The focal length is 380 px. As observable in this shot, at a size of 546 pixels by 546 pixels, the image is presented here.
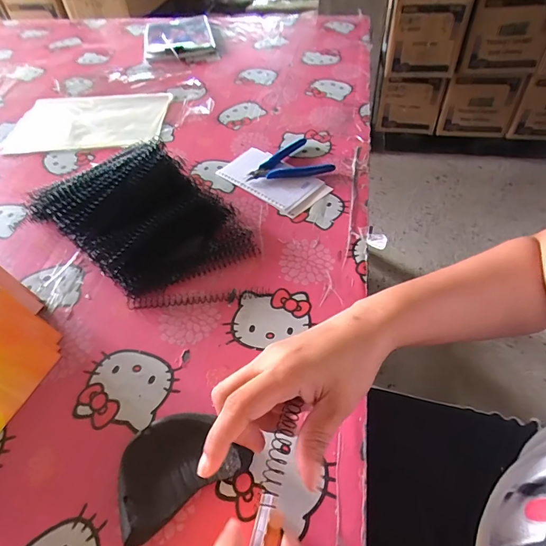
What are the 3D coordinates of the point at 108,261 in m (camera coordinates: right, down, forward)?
(-0.180, -0.013, 0.412)

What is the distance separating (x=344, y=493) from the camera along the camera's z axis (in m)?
0.289

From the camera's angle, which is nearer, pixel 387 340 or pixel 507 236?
pixel 387 340

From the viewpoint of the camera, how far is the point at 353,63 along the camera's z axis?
30.07 inches

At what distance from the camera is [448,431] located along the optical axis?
454 mm

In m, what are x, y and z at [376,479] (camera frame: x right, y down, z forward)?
(0.127, 0.252, 0.463)

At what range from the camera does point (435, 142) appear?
6.217 feet

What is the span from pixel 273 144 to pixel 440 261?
119.0 centimetres

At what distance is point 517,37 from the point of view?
1.496 meters

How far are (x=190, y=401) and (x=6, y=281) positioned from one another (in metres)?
0.227

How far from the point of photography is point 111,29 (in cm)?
97.1

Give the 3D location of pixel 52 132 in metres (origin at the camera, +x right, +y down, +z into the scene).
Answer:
(-0.370, -0.236, 0.635)

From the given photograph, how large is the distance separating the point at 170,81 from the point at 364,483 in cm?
72.5

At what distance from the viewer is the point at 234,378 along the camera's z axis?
0.239 m

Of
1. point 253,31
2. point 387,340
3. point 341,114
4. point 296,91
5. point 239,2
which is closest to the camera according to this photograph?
point 387,340

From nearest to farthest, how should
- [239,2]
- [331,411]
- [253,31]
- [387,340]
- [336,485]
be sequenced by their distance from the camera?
[331,411] → [387,340] → [336,485] → [253,31] → [239,2]

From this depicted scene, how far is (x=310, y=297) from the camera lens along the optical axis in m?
0.408

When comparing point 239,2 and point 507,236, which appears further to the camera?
point 239,2

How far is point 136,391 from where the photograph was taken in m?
0.346

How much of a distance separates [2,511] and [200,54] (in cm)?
82.8

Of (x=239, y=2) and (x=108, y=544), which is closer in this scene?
(x=108, y=544)

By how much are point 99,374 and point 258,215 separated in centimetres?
25.8

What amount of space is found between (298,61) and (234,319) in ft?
2.076
